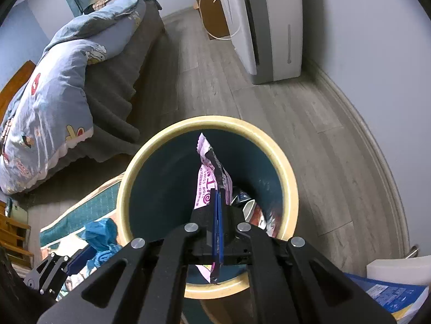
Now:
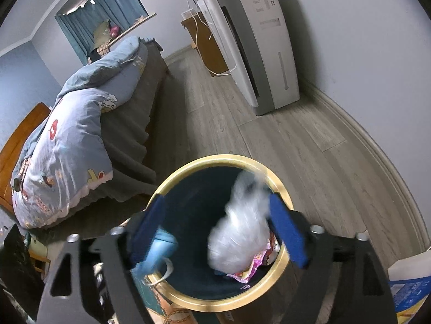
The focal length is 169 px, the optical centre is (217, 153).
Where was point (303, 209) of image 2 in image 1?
hidden
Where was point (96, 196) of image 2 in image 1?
[75, 155]
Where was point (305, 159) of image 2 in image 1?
[299, 137]
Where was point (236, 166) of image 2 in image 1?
[234, 131]
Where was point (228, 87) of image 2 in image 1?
[226, 51]
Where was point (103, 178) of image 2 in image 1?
[82, 135]
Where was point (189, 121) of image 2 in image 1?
[180, 81]
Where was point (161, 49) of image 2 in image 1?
[160, 8]
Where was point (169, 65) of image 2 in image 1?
[165, 25]
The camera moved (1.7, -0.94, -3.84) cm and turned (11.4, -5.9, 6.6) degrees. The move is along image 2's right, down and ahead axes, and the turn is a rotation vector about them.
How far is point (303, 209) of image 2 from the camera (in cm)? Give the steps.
Same point in image 1: hidden, so can't triangulate
Depth by eye ~ 42.0 cm
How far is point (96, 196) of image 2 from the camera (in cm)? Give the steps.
Same point in image 1: (75, 155)
Lens distortion: too large to triangulate
Depth by eye ~ 54.6 cm
